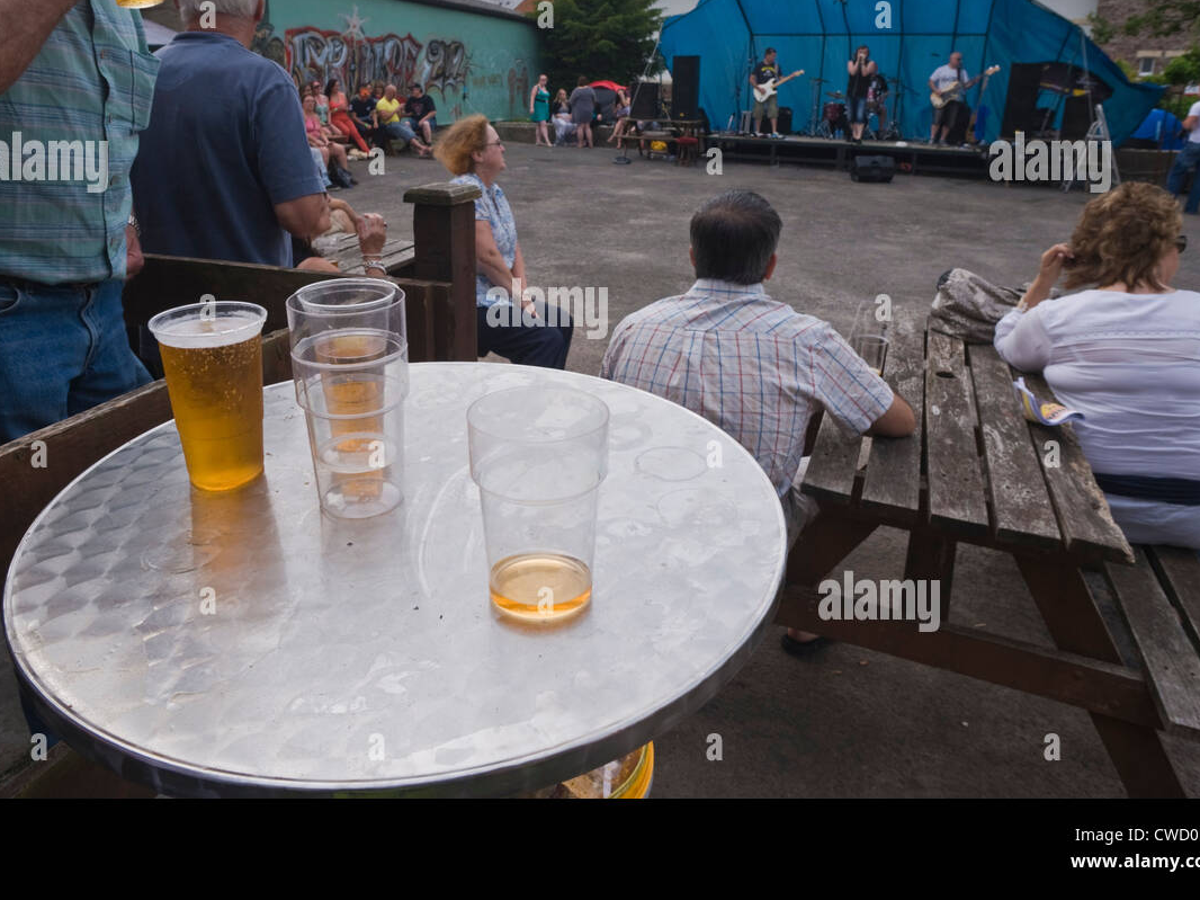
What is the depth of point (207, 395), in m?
1.108
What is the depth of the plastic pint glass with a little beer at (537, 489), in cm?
93.2
